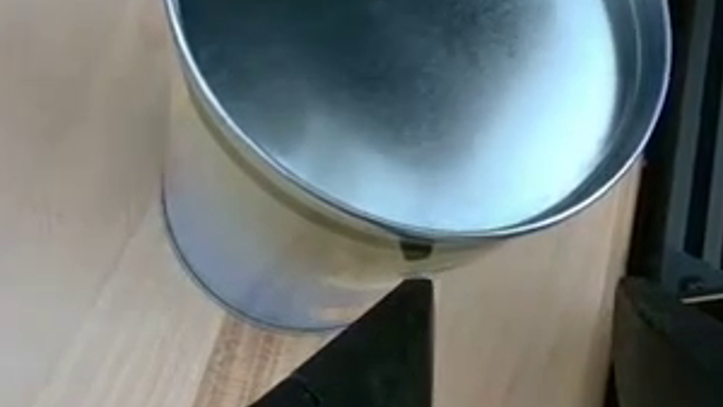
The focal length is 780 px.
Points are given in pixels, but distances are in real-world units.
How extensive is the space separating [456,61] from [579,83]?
17 millimetres

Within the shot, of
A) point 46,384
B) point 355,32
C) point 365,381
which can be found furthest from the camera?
point 46,384

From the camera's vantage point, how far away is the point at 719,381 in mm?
71

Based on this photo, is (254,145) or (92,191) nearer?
(254,145)

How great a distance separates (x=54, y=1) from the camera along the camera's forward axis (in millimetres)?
184

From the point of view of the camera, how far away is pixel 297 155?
90 millimetres

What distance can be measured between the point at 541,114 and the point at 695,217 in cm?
13.6

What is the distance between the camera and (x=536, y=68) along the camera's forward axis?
101 mm

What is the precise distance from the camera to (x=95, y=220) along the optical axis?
17.5 centimetres

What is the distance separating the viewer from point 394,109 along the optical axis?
0.311 ft

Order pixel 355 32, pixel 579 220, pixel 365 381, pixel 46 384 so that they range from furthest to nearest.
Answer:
pixel 579 220, pixel 46 384, pixel 355 32, pixel 365 381

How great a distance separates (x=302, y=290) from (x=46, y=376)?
0.204 ft

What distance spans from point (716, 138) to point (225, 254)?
0.504 feet

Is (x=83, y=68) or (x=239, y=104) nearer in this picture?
(x=239, y=104)

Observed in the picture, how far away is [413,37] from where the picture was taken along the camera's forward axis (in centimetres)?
9.9

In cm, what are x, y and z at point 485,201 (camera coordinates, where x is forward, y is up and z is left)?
(9.3, 0.0, -1.5)

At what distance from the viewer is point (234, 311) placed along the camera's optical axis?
17.7 centimetres

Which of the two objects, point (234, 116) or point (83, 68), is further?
point (83, 68)

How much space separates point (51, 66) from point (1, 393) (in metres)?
0.070

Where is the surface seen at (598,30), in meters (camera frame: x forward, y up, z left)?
(0.105, 0.024, -0.033)

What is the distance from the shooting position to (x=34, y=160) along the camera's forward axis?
0.573 ft

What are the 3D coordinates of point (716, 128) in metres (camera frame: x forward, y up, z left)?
(0.221, 0.022, -0.106)

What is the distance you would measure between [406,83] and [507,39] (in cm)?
1.6
